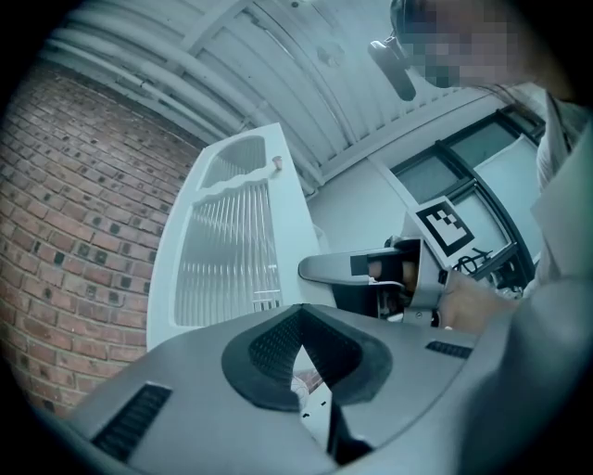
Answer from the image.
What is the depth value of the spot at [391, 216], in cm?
113.2
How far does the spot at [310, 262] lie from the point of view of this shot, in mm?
145
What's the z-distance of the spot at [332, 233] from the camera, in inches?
57.3
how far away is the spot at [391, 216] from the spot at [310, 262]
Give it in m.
1.305
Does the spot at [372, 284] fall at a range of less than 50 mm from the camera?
Nope
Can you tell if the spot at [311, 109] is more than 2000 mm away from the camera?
Nope
